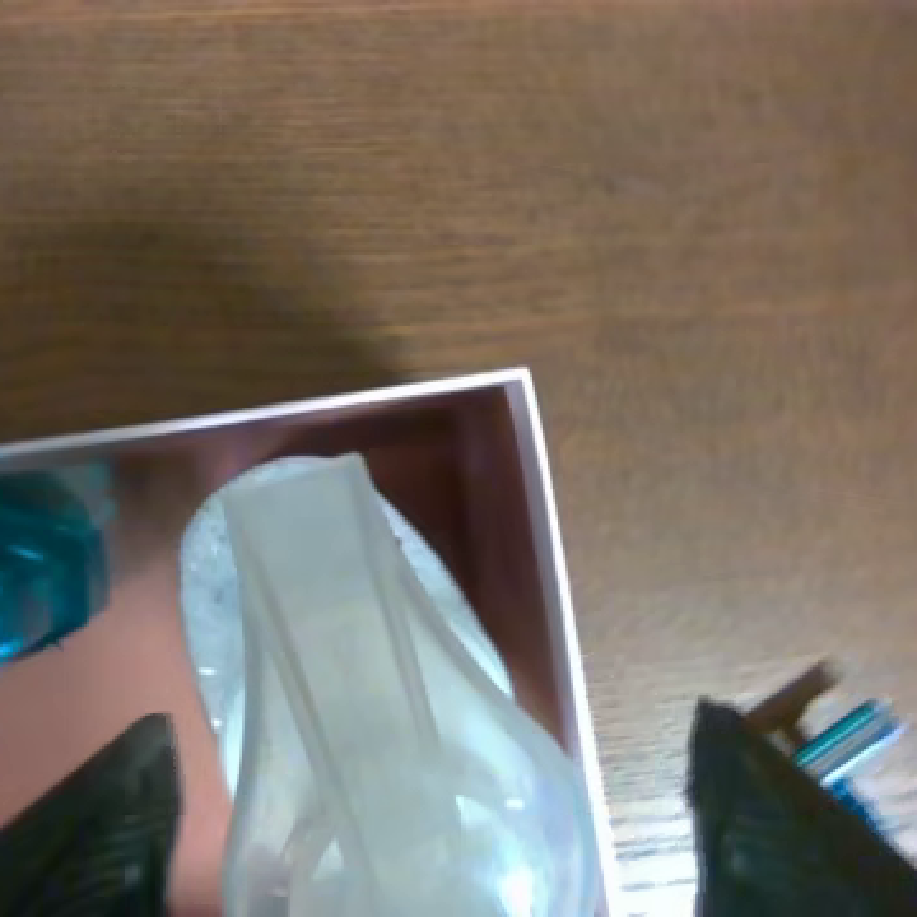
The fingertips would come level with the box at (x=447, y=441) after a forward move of 14.8 cm.
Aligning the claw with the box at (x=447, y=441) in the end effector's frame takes 1.2 cm right and 2.5 cm down.
